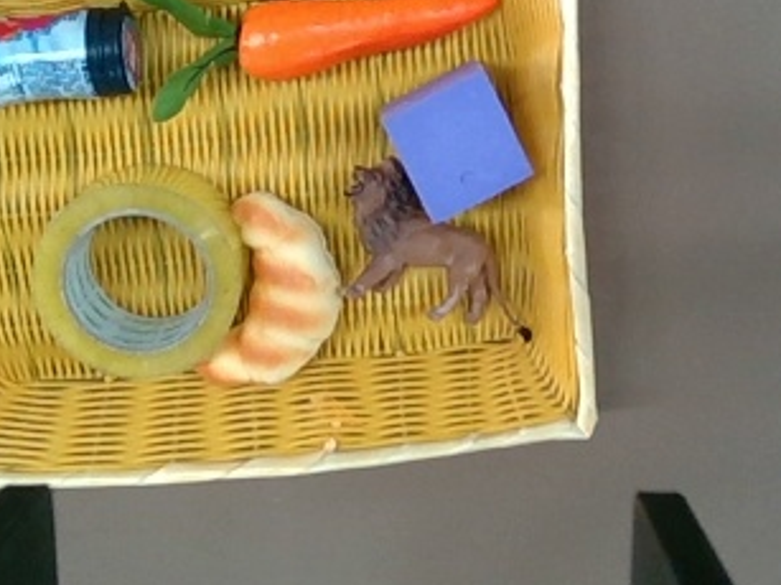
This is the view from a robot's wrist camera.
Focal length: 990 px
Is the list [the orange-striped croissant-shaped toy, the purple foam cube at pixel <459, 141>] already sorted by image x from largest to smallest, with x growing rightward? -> No
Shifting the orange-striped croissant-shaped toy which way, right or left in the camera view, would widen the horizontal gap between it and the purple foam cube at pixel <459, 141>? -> Left
